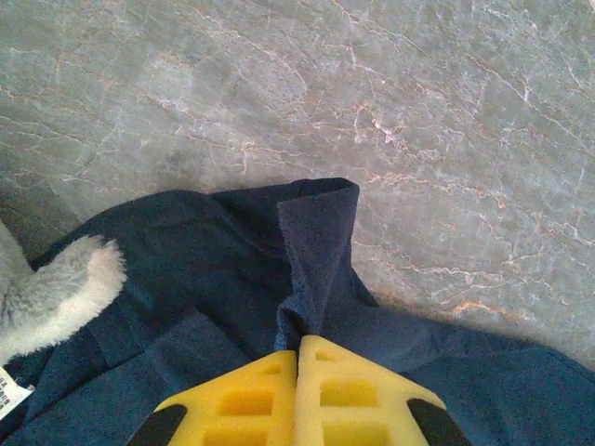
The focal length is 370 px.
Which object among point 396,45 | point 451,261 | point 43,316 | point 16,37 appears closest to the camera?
point 43,316

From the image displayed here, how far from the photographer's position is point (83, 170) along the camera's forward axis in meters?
0.217

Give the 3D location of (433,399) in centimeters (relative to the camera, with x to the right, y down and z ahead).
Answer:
(2.4, 3.1, 6.3)

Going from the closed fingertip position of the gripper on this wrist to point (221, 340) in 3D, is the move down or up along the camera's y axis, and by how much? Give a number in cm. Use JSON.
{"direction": "down", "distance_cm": 4.2}

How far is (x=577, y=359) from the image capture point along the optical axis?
1.221 ft

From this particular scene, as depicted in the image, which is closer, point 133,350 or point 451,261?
point 133,350

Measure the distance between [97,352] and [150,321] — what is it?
0.124 ft

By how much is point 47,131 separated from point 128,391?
0.538 ft

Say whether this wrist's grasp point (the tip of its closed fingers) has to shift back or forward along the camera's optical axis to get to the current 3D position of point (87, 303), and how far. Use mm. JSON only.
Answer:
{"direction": "forward", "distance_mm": 76}

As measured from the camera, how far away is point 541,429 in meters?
0.346

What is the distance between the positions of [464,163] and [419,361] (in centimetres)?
16.7

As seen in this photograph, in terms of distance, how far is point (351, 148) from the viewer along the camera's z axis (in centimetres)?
26.7

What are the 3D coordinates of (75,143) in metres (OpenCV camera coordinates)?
(-0.128, -0.047, 0.214)

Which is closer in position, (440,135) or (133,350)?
(133,350)

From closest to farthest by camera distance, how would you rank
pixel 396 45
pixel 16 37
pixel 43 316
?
pixel 43 316, pixel 16 37, pixel 396 45

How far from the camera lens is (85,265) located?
0.168m

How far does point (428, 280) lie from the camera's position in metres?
0.303

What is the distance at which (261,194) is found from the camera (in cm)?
24.5

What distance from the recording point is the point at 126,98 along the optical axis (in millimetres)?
219

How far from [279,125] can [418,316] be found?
19.2cm

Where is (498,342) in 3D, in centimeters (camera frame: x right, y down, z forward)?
(18.9, 10.9, 33.3)

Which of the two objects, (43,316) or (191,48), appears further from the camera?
(191,48)

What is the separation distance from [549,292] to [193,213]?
33.8 cm

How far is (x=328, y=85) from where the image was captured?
255 mm

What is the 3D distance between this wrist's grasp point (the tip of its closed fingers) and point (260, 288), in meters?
0.164

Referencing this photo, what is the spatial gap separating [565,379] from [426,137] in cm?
28.5

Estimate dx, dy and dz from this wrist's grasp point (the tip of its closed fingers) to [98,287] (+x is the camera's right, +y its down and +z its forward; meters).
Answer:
(-0.093, -0.005, 0.077)
